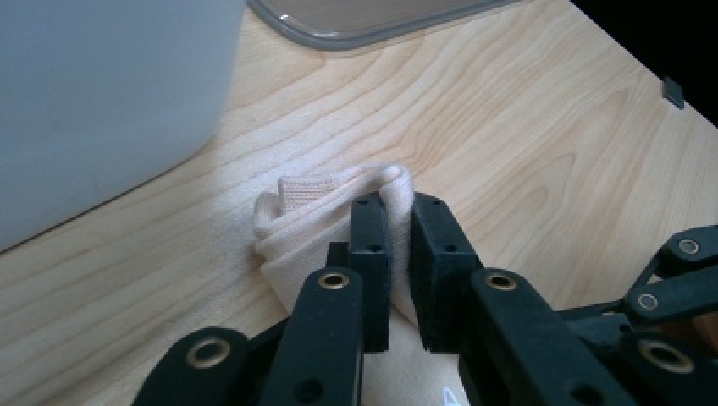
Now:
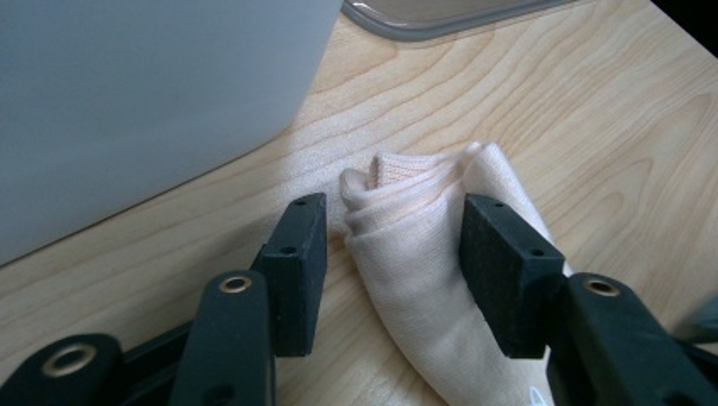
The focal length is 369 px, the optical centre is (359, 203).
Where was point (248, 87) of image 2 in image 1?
[145, 109]
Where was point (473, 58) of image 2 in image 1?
[402, 64]
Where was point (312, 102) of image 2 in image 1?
[235, 116]
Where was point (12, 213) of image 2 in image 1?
out of view
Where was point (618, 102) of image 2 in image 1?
[544, 100]
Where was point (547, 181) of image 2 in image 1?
[475, 181]
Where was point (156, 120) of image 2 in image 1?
[38, 150]
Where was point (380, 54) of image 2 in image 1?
[306, 65]
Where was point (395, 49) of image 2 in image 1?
[322, 59]
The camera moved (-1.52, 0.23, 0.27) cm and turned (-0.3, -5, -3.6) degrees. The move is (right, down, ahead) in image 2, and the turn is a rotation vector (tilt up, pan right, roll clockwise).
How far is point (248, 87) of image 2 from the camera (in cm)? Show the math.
Same point in image 1: (145, 109)
Lens distortion: small
Corrected for the turn = (145, 109) rotated by (0.3, 5, 3.6) degrees = (192, 99)
Disparity in x = 192 - 248 = -56 px
Pixels from centre = 192 - 359 = -167 px
Depth = (focal length * move right - pixels from centre * move ahead) / disparity = (369 * (-1.52) - (-167) * 0.27) / (-56) = (-560.88 - (-45.09)) / (-56) = -515.79 / (-56) = 9.2 cm
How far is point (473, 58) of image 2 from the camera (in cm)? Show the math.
Same point in image 1: (402, 64)
Lens distortion: small
Corrected for the turn = (402, 64) rotated by (0.3, 5, 3.6) degrees = (444, 64)
Disparity in x = 444 - 473 = -29 px
Pixels from centre = 444 - 359 = 85 px
Depth = (focal length * move right - pixels from centre * move ahead) / disparity = (369 * (-1.52) - 85 * 0.27) / (-29) = (-560.88 - 22.95) / (-29) = -583.83 / (-29) = 20.1 cm
